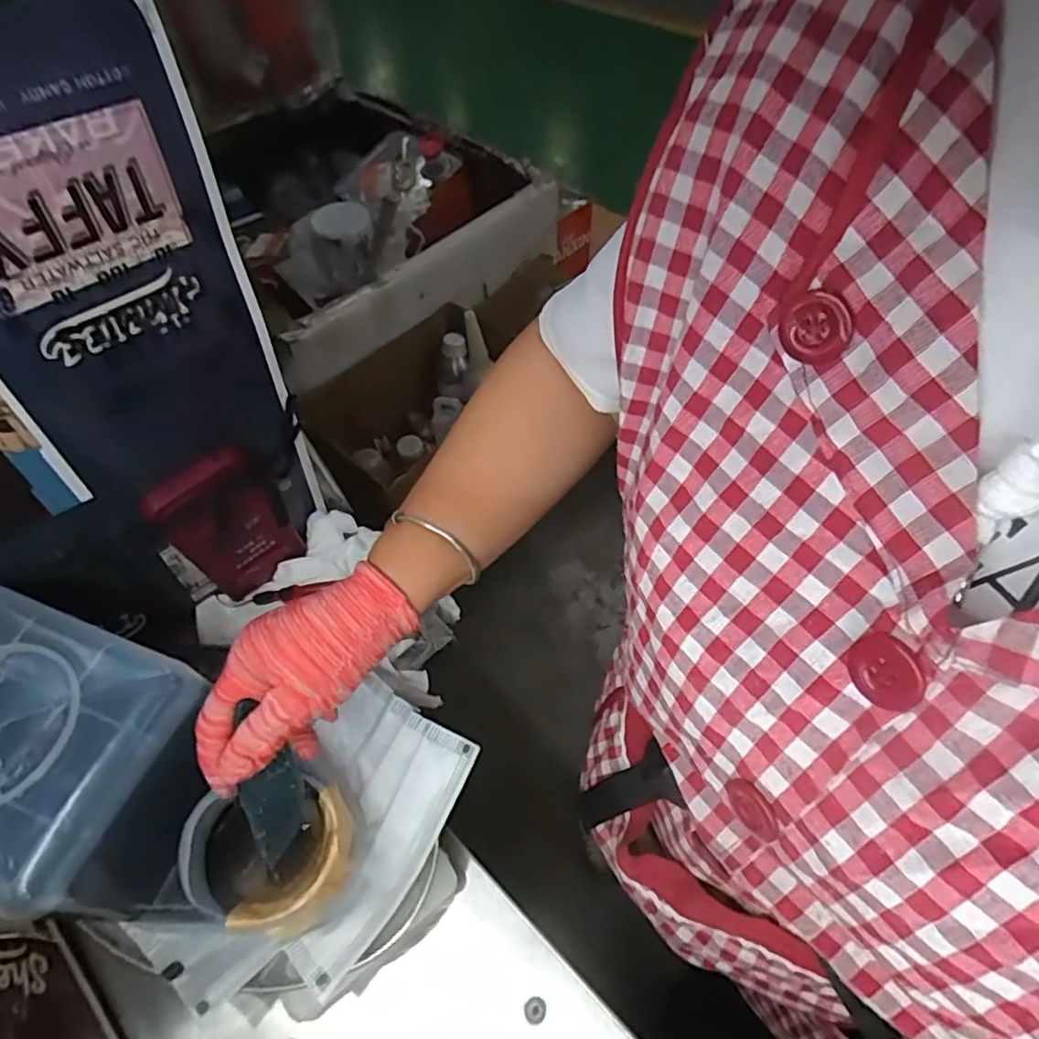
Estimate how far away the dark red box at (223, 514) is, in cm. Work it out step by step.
Edges: (188, 466), (267, 582)
Actual span ~ 11.3 cm
Apparent span = sqrt((267 - 188)**2 + (582 - 466)**2) = 140 px
Focal length ~ 620 px
Distance = focal length * actual span / apparent span = 620 * 11.3 / 140 = 50.0 cm
